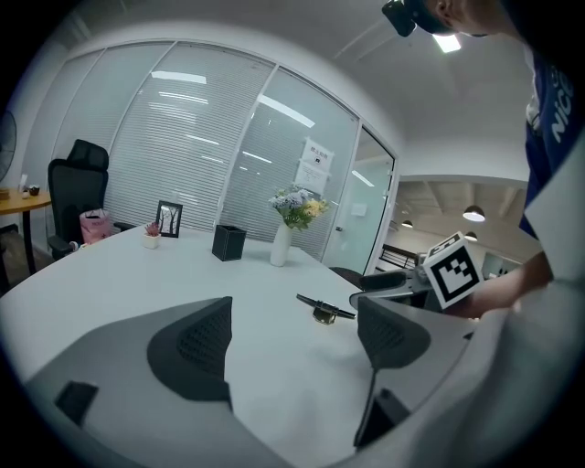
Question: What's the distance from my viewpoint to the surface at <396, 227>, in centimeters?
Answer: ~316.6 cm

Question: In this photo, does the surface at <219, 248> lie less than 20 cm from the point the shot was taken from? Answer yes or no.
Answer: no

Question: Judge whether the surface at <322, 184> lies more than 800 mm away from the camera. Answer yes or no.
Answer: yes

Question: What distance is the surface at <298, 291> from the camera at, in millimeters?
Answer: ~420 mm

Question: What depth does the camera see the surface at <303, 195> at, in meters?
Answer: ~0.515 m

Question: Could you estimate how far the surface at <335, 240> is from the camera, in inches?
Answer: ~67.0 in

